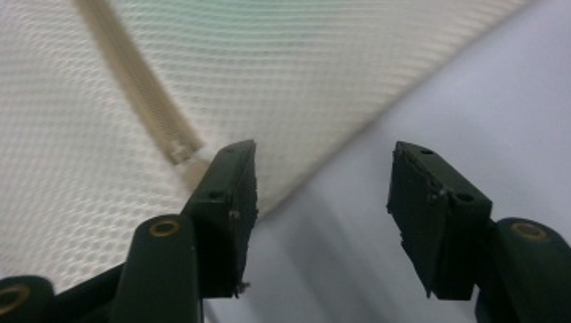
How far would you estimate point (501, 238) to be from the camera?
0.216 feet

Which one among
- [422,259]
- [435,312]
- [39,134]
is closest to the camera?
[422,259]

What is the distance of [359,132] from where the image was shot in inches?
5.88

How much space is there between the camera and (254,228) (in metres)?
0.138

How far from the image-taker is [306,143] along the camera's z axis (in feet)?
0.472

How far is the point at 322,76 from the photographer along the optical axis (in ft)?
0.496

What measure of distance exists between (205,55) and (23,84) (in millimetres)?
86

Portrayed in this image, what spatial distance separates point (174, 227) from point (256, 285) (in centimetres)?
7.1

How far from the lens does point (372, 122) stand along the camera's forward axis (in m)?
0.151

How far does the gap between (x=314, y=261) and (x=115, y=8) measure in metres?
0.146

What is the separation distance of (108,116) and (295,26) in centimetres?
9.1

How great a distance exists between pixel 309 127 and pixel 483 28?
0.098 meters

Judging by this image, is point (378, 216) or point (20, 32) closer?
point (378, 216)

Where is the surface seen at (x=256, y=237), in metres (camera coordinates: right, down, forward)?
(-0.011, 0.030, 0.138)

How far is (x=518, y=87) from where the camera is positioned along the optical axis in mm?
156

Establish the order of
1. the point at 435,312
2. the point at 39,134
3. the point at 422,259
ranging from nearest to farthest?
the point at 422,259 < the point at 435,312 < the point at 39,134

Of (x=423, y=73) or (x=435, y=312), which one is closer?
(x=435, y=312)

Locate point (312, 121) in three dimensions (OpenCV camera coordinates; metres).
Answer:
(0.012, -0.017, 0.146)

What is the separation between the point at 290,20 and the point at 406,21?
0.174 ft

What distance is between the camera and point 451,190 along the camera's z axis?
7.5cm

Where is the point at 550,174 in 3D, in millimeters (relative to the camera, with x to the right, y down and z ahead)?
(111, 5, 145)

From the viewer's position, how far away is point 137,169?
0.142m

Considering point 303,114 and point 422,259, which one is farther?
point 303,114
